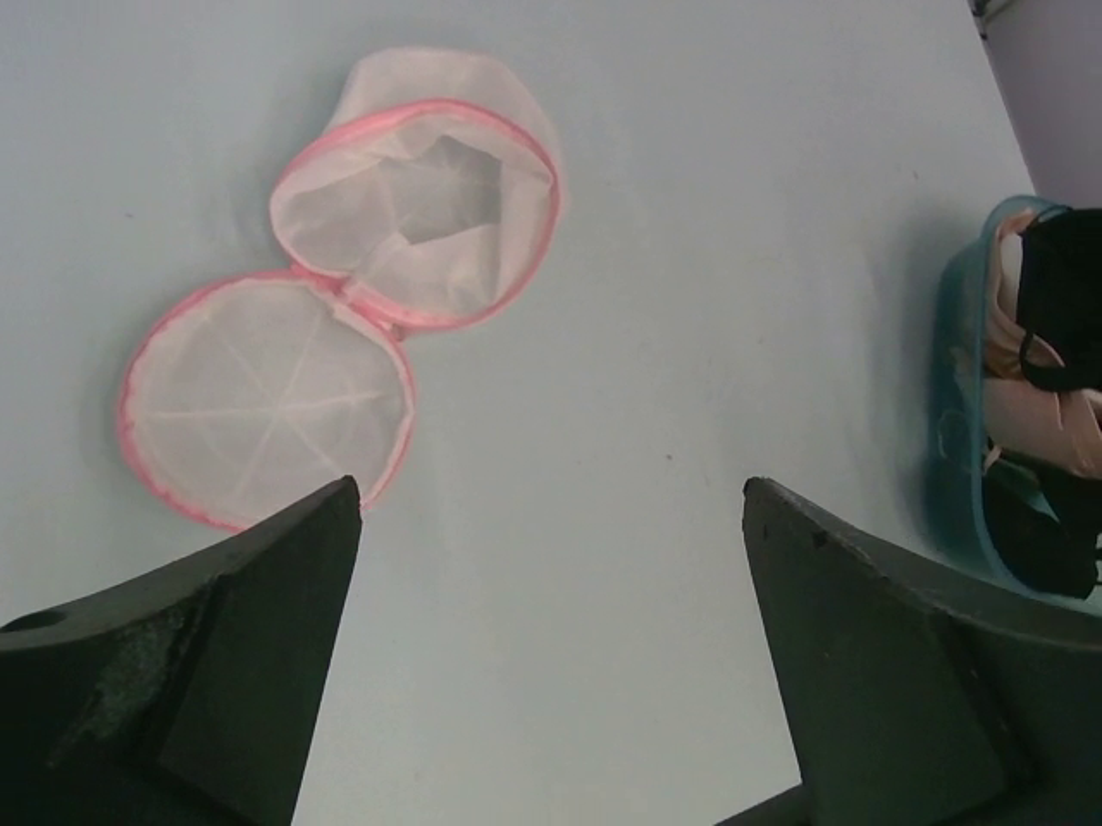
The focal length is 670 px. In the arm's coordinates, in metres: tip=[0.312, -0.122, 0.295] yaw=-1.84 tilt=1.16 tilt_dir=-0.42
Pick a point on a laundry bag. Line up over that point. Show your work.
Laundry bag: at (346, 310)
Spot straight below the gripper: (405, 549)
Error right in the picture ≈ -0.046 m
Error up in the picture ≈ 0.147 m
Picture right, in the arm's axes = (cos(yaw), sin(yaw)) = (cos(-1.84), sin(-1.84)) = (-0.266, -0.964)
Picture up, in the arm's axes = (-sin(yaw), cos(yaw)) = (0.964, -0.266)
Move = error right · picture right + error up · picture up = -0.046 · (-0.266, -0.964) + 0.147 · (0.964, -0.266) = (0.154, 0.005) m
Goal = tip + move = (0.312, -0.122) + (0.154, 0.005) = (0.466, -0.117) m
Distance to move = √(0.154² + 0.005²) = 0.154 m
Lined up before moving (within 0.02 m)? 0.154 ≥ 0.02, so no
